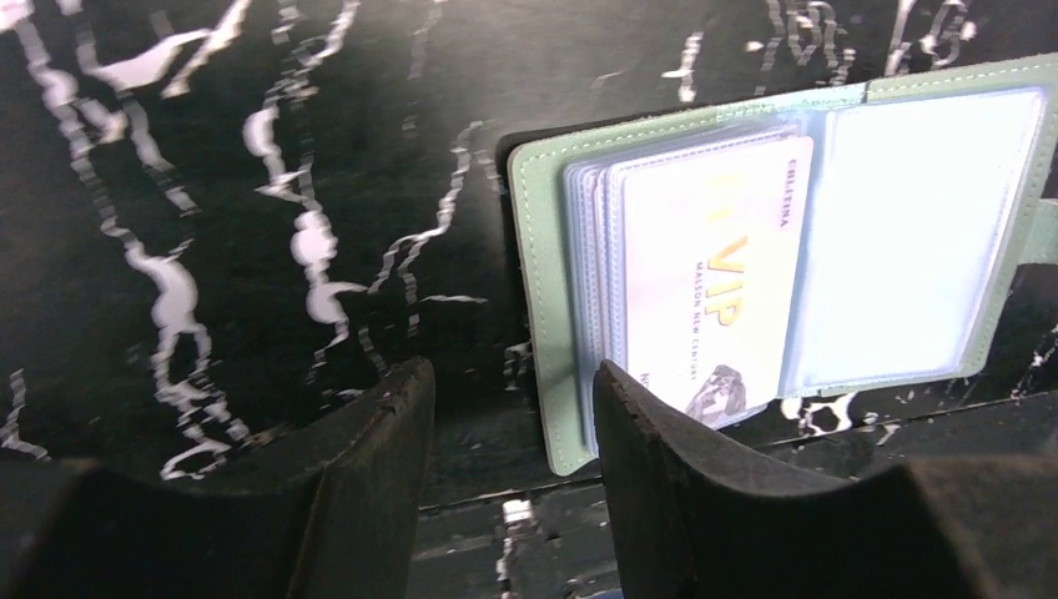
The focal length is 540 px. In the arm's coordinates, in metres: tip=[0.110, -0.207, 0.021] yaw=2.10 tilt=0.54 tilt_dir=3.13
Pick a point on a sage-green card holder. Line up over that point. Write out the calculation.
Sage-green card holder: pixel (927, 212)
Where the gripper would land: (503, 355)
Gap right in the picture: about 0.124 m
Gap up in the picture: about 0.038 m
Picture right, in the arm's axes = (cos(yaw), sin(yaw)) = (cos(2.10), sin(2.10)) = (-0.505, 0.863)
Picture up, in the arm's axes = (-sin(yaw), cos(yaw)) = (-0.863, -0.505)
Move = gap right * picture right + gap up * picture up = 0.124 * (-0.505, 0.863) + 0.038 * (-0.863, -0.505) = (-0.095, 0.088) m
Goal = tip + move = (0.110, -0.207) + (-0.095, 0.088) = (0.015, -0.119) m
Length of the move = sqrt((-0.095)^2 + 0.088^2) = 0.129 m
Lined up already (within 0.02 m)? 0.129 >= 0.02, so no
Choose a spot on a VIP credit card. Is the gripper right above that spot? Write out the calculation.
VIP credit card: pixel (714, 205)
Where the gripper would land: (503, 355)
Gap right in the picture: about 0.051 m
Gap up in the picture: about 0.046 m
Picture right, in the arm's axes = (cos(yaw), sin(yaw)) = (cos(2.10), sin(2.10)) = (-0.505, 0.863)
Picture up, in the arm's axes = (-sin(yaw), cos(yaw)) = (-0.863, -0.505)
Move = gap right * picture right + gap up * picture up = 0.051 * (-0.505, 0.863) + 0.046 * (-0.863, -0.505) = (-0.065, 0.021) m
Goal = tip + move = (0.110, -0.207) + (-0.065, 0.021) = (0.045, -0.186) m
Length of the move = sqrt((-0.065)^2 + 0.021^2) = 0.068 m
Lined up (within 0.02 m)? 0.068 >= 0.02, so no
